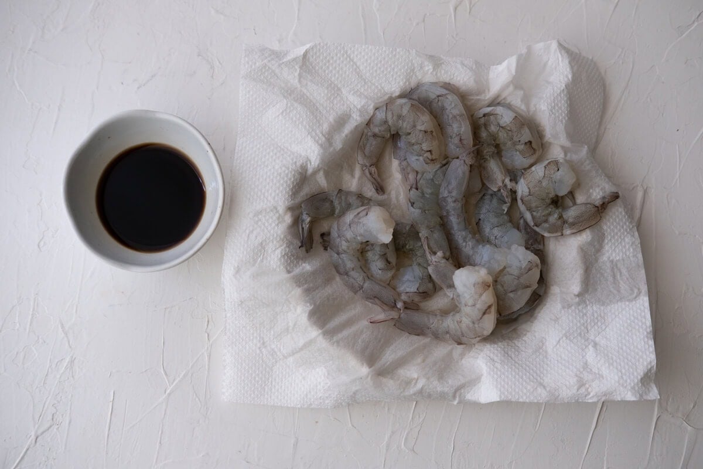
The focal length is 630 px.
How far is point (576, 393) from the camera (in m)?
0.374
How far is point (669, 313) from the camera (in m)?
0.397
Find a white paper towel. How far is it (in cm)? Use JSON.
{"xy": [331, 322], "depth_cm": 38.9}
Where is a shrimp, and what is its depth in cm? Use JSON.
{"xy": [481, 254], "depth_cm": 38.3}
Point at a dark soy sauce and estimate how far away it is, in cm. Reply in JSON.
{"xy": [150, 197], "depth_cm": 36.7}
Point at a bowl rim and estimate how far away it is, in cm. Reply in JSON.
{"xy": [210, 158], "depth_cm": 35.6}
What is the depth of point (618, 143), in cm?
40.4
